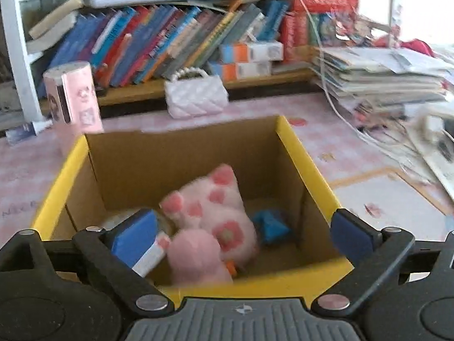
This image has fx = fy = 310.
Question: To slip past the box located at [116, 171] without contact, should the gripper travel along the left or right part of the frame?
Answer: right

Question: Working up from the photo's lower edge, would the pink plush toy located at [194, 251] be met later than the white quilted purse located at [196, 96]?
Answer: no

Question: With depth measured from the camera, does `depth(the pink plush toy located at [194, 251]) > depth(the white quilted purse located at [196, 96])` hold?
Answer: no

